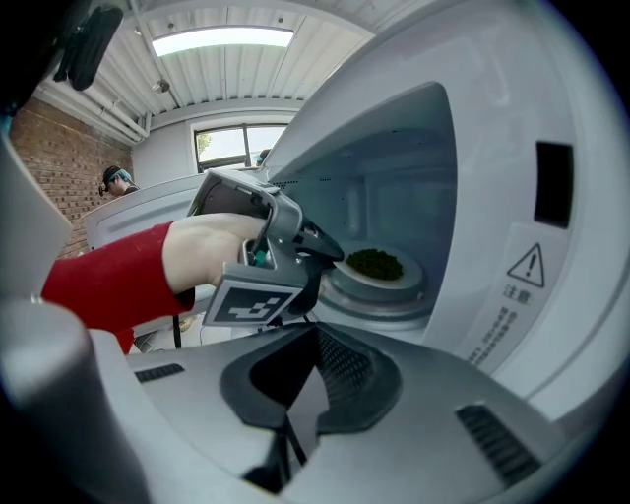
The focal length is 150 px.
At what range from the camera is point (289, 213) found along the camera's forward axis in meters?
0.113

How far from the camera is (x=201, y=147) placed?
1804 millimetres

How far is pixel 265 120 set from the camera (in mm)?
1998

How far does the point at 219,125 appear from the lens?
1.767 m

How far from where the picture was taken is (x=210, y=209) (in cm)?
13.0

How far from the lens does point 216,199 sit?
0.123 meters

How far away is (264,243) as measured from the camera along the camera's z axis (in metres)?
0.100

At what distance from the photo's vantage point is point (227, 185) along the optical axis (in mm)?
112

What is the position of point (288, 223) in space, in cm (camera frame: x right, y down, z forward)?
(-2.1, -1.8, 11.0)

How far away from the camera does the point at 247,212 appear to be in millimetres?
137

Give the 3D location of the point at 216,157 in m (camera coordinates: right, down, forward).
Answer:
(-1.671, -1.528, 1.963)
